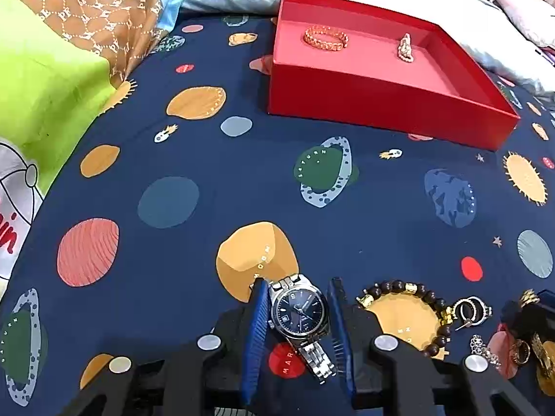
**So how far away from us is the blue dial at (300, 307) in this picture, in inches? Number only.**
4.7

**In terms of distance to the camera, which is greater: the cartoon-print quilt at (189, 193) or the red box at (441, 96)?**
red box

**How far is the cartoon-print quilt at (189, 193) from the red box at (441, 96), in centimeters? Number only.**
20.7

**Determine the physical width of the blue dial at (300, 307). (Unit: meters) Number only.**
0.020

